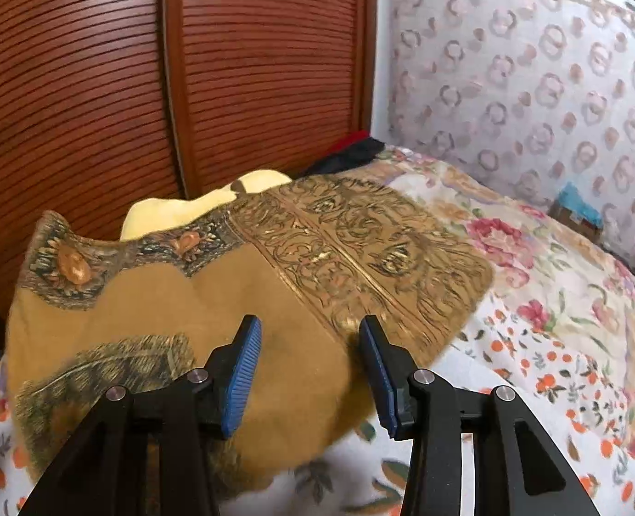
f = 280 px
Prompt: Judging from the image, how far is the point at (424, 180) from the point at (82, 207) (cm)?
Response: Around 107.3 centimeters, point to point.

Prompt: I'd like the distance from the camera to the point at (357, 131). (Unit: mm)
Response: That's 1053 millimeters.

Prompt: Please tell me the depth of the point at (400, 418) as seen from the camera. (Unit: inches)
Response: It's about 2.5 inches away.

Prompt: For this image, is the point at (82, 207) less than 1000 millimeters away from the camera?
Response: yes

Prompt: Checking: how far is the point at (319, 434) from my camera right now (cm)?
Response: I'd say 9.0 centimeters.

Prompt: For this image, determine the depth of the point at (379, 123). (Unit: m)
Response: Around 1.917 meters.

